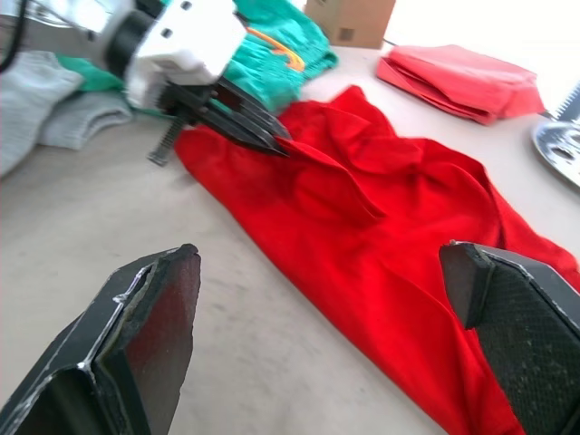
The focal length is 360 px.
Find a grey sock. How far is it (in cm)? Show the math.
Location: (79, 117)
Endpoints: (38, 142), (121, 96)
Size in pixels = √((121 − 38)² + (142 − 96)²) = 95 px
True size ≈ 7.8 cm
Depth = focal length × true size / size in pixels = 360 × 7.8 / 95 = 29.6 cm
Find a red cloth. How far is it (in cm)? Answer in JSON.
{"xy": [353, 215], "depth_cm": 25.6}
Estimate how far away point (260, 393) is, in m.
0.17
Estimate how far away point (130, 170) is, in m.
0.26
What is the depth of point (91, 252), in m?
0.21
